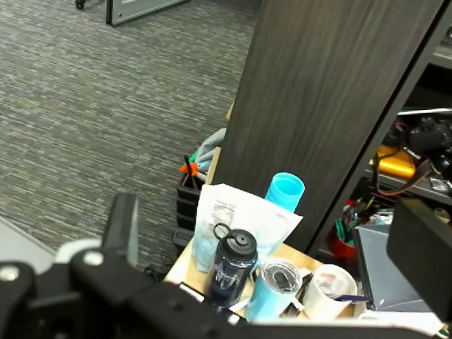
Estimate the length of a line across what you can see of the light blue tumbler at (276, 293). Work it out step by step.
True size ≈ 8.7 cm
Opposite edges: (255, 287), (295, 299)
Apparent size = sqrt((295 - 255)^2 + (299 - 287)^2) = 42 px
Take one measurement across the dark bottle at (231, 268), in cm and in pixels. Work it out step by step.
True size ≈ 8.2 cm
Opposite edges: (214, 264), (250, 273)
Apparent size = sqrt((250 - 214)^2 + (273 - 264)^2) = 37 px
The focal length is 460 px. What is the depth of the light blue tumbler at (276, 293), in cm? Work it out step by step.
Depth = focal length * true size / apparent size = 460 * 8.7 / 42 = 95.3 cm
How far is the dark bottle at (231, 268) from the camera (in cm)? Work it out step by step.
Depth = focal length * true size / apparent size = 460 * 8.2 / 37 = 101.9 cm
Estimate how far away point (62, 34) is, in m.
3.82
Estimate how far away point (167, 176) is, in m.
2.75
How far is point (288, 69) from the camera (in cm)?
122.4
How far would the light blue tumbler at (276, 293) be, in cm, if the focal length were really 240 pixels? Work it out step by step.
Depth = focal length * true size / apparent size = 240 * 8.7 / 42 = 49.7 cm
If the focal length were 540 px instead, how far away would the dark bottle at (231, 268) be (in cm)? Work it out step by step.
Depth = focal length * true size / apparent size = 540 * 8.2 / 37 = 119.7 cm
